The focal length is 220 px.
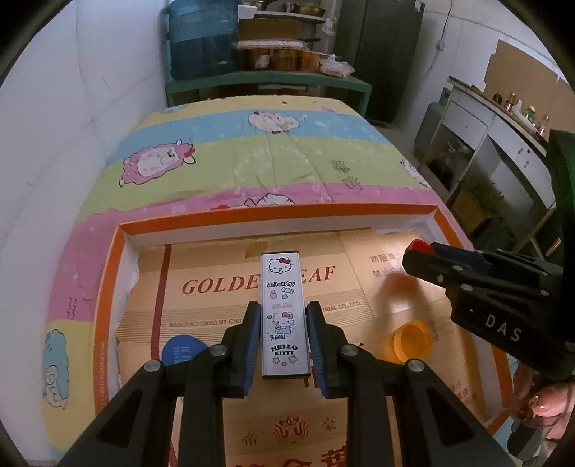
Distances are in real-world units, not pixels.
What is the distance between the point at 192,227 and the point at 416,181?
29.8 cm

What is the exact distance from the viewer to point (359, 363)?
70mm

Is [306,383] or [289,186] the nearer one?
[306,383]

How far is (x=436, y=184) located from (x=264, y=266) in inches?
56.46

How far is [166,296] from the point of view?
14.2cm

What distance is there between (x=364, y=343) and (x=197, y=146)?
0.30m

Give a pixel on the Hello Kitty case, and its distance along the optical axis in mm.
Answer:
[284, 316], 116 mm

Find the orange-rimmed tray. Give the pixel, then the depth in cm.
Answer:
(272, 211), 16.3 cm

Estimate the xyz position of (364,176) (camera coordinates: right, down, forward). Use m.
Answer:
(0.101, -0.093, 0.253)

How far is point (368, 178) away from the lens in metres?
0.25

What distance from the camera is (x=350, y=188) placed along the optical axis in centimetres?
23.4

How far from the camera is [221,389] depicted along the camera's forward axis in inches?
2.56

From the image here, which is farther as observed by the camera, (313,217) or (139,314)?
(313,217)

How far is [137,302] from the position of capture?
0.445ft

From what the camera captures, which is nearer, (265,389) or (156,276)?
(265,389)

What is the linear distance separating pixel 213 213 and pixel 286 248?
63 mm

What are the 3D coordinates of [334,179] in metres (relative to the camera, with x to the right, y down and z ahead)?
(0.057, -0.082, 0.240)

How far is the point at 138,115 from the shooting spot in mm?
368

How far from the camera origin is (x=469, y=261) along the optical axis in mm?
123
